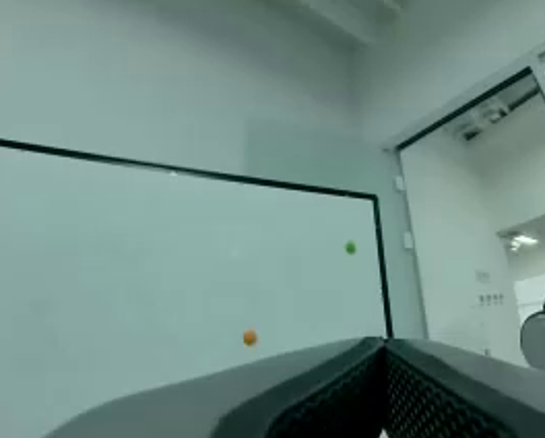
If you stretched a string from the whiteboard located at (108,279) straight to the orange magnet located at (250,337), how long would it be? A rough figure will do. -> 32 cm
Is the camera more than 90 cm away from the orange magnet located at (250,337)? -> no
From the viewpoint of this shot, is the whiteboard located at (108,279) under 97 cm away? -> yes
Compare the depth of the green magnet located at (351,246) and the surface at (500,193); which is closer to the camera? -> the green magnet located at (351,246)
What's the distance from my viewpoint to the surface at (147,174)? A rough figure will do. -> 77 cm
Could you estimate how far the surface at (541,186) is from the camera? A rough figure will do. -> 202 cm
